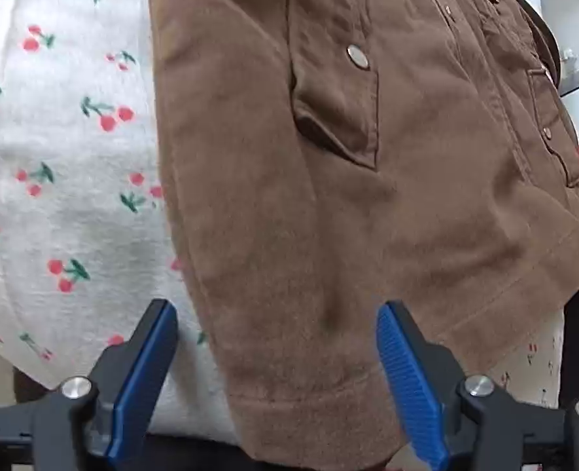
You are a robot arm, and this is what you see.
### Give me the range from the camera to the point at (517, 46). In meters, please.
Around 0.39m

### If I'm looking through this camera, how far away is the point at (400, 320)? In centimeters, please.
Around 10cm

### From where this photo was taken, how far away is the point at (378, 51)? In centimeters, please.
Around 21cm

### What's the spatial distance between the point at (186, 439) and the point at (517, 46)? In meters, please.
Around 0.51m

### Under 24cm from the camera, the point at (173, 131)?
Yes

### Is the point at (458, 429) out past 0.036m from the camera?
Yes

